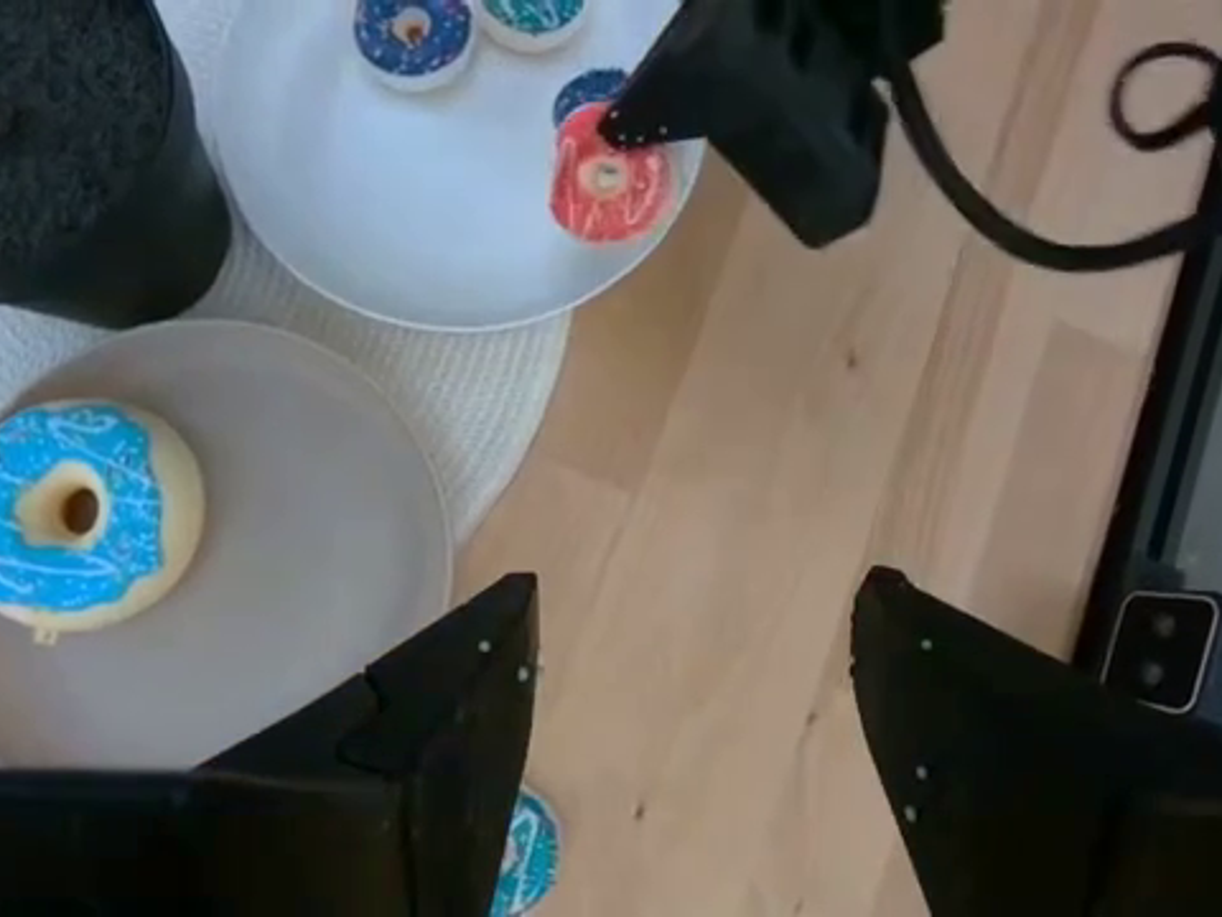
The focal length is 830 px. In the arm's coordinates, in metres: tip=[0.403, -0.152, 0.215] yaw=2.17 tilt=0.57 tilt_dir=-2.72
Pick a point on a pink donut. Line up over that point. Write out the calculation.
Pink donut: at (612, 182)
Spot straight below the gripper: (556, 633)
Gap right in the picture ~ 0.013 m
Gap up in the picture ~ 0.152 m
Picture right, in the arm's axes = (cos(yaw), sin(yaw)) = (cos(2.17), sin(2.17)) = (-0.564, 0.826)
Picture up, in the arm's axes = (-sin(yaw), cos(yaw)) = (-0.826, -0.564)
Move = gap right * picture right + gap up * picture up = 0.013 * (-0.564, 0.826) + 0.152 * (-0.826, -0.564) = (-0.133, -0.075) m
New position = tip + move = (0.403, -0.152) + (-0.133, -0.075) = (0.270, -0.227) m
Distance to move = sqrt((-0.133)**2 + (-0.075)**2) = 0.153 m
Lined up before moving (within 0.02 m)? 0.153 >= 0.02, so no
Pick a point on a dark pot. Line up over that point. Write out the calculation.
Dark pot: at (118, 276)
Spot straight below the gripper: (556, 633)
Gap right in the picture ~ -0.154 m
Gap up in the picture ~ 0.118 m
Picture right, in the arm's axes = (cos(yaw), sin(yaw)) = (cos(2.17), sin(2.17)) = (-0.564, 0.826)
Picture up, in the arm's axes = (-sin(yaw), cos(yaw)) = (-0.826, -0.564)
Move = gap right * picture right + gap up * picture up = -0.154 * (-0.564, 0.826) + 0.118 * (-0.826, -0.564) = (-0.011, -0.194) m
New position = tip + move = (0.403, -0.152) + (-0.011, -0.194) = (0.392, -0.346) m
Distance to move = sqrt((-0.011)**2 + (-0.194)**2) = 0.194 m
Lined up before moving (within 0.02 m)? 0.194 >= 0.02, so no
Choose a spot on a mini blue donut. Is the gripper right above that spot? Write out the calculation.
Mini blue donut: at (72, 526)
Spot straight below the gripper: (556, 633)
Gap right in the picture ~ -0.178 m
Gap up in the picture ~ 0.038 m
Picture right, in the arm's axes = (cos(yaw), sin(yaw)) = (cos(2.17), sin(2.17)) = (-0.564, 0.826)
Picture up, in the arm's axes = (-sin(yaw), cos(yaw)) = (-0.826, -0.564)
Move = gap right * picture right + gap up * picture up = -0.178 * (-0.564, 0.826) + 0.038 * (-0.826, -0.564) = (0.069, -0.168) m
New position = tip + move = (0.403, -0.152) + (0.069, -0.168) = (0.472, -0.320) m
Distance to move = sqrt(0.069**2 + (-0.168)**2) = 0.182 m
Lined up (within 0.02 m)? 0.182 >= 0.02, so no
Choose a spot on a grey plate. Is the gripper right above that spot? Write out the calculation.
Grey plate: at (316, 582)
Spot straight below the gripper: (556, 633)
Gap right in the picture ~ -0.092 m
Gap up in the picture ~ 0.019 m
Picture right, in the arm's axes = (cos(yaw), sin(yaw)) = (cos(2.17), sin(2.17)) = (-0.564, 0.826)
Picture up, in the arm's axes = (-sin(yaw), cos(yaw)) = (-0.826, -0.564)
Move = gap right * picture right + gap up * picture up = -0.092 * (-0.564, 0.826) + 0.019 * (-0.826, -0.564) = (0.036, -0.087) m
New position = tip + move = (0.403, -0.152) + (0.036, -0.087) = (0.439, -0.239) m
Distance to move = sqrt(0.036**2 + (-0.087)**2) = 0.094 m
Lined up (within 0.02 m)? 0.094 >= 0.02, so no
